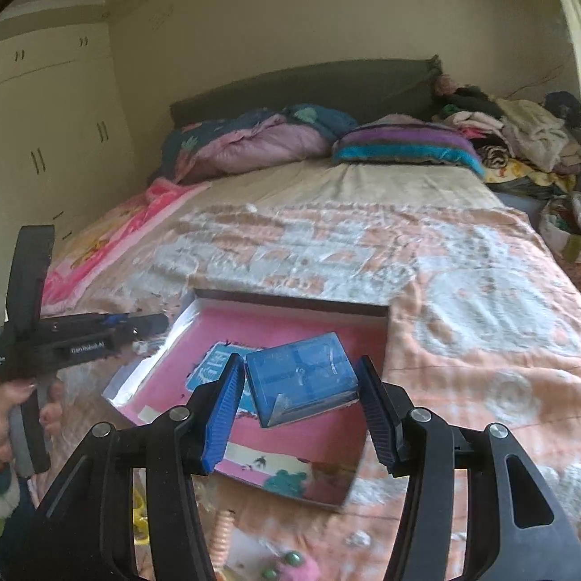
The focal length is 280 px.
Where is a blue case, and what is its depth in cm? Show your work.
Pixel: (305, 378)
Edges: (251, 392), (351, 366)
Apparent span = √((351 - 251)² + (392 - 366)²) = 103 px
Actual span ≈ 4.1 cm
Depth = focal length × actual span / apparent span = 280 × 4.1 / 103 = 11.1 cm
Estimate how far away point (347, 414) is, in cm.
24.8
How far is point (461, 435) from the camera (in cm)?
6.3
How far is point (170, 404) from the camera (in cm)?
28.5
